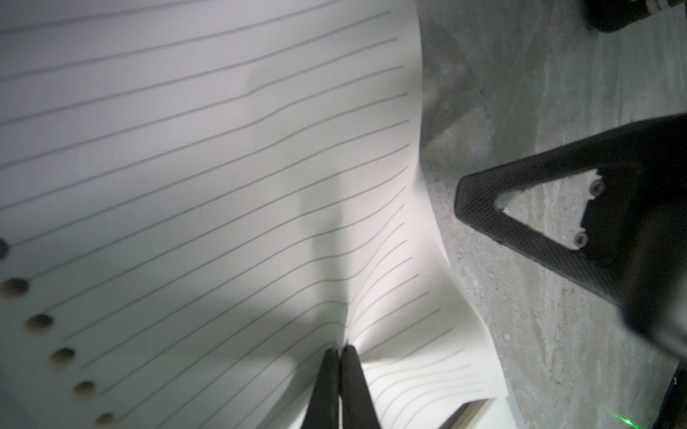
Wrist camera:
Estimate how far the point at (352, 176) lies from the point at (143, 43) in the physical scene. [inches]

2.6 inches

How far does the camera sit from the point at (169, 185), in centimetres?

6.8 centimetres

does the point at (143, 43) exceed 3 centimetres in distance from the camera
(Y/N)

Y

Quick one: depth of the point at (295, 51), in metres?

0.075 metres

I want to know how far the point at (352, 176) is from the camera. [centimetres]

8.7 centimetres

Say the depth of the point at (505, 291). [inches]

5.6 inches

